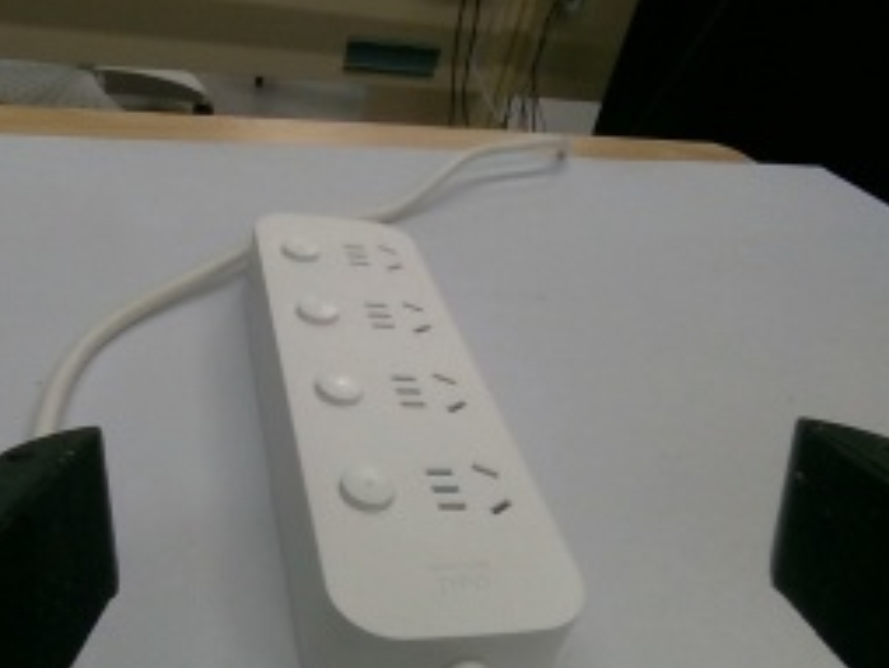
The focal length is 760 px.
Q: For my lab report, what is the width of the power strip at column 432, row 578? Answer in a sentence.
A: I'd say 2.9 inches.
